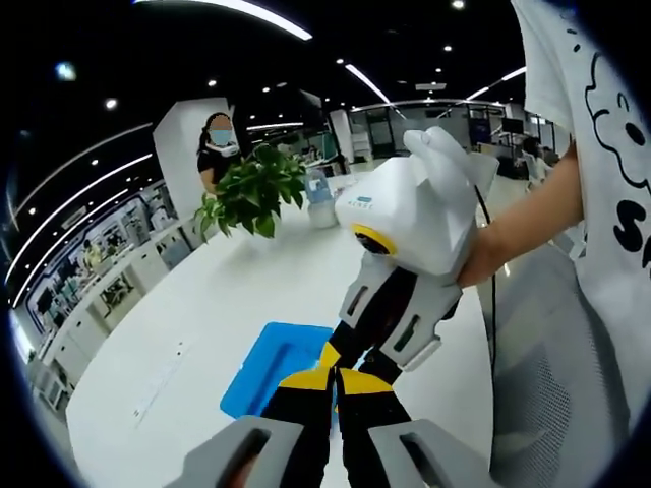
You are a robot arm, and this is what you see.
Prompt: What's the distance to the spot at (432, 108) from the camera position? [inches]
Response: 162.6 in.

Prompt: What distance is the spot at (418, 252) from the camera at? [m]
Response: 0.099 m.

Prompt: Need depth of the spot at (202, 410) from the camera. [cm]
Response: 24.6 cm.

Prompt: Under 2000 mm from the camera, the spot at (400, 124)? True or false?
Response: False.

